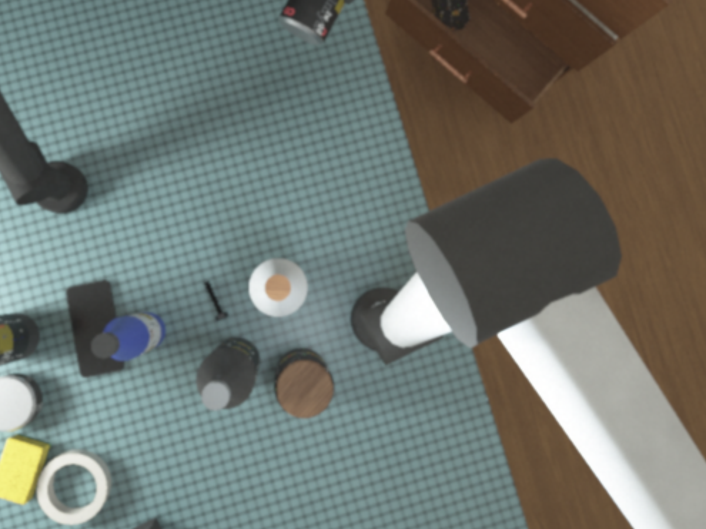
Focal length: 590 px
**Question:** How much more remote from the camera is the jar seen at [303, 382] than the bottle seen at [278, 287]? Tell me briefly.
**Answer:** I'd say 15.6 centimeters.

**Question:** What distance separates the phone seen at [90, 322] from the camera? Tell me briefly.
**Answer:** Approximately 90.6 centimeters.

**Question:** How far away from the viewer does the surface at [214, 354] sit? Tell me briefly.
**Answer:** Maybe 75.0 centimeters.

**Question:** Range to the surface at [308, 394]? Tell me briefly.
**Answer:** Its depth is about 81.1 centimeters.

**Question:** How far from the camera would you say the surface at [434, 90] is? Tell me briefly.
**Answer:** Depth: 189.2 centimeters.

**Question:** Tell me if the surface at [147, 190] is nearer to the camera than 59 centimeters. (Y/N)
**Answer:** N

